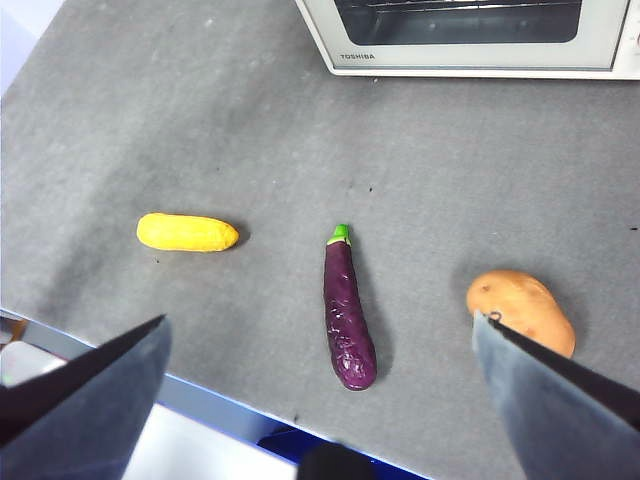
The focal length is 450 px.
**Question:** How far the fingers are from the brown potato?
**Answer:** 26.4 cm

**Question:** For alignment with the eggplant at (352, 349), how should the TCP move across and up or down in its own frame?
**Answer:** right 2.2 cm; down 16.1 cm

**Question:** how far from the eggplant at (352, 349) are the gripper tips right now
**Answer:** 27.1 cm

